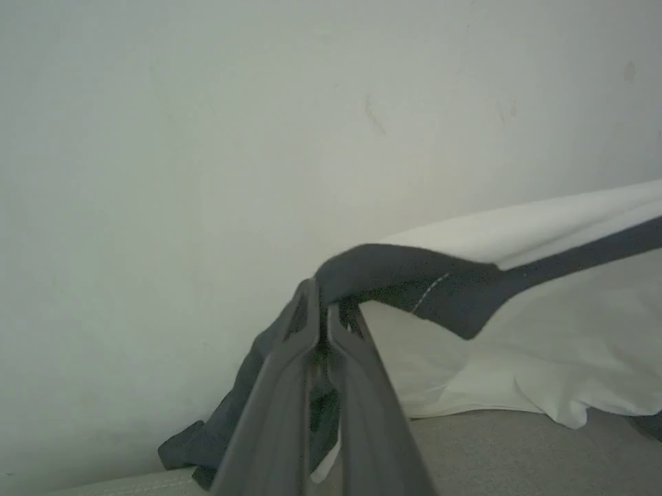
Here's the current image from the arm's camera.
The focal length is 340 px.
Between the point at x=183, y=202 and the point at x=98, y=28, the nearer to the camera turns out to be the point at x=98, y=28.
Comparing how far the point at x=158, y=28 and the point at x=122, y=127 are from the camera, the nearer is the point at x=158, y=28.
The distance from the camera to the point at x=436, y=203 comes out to 25.0 centimetres.
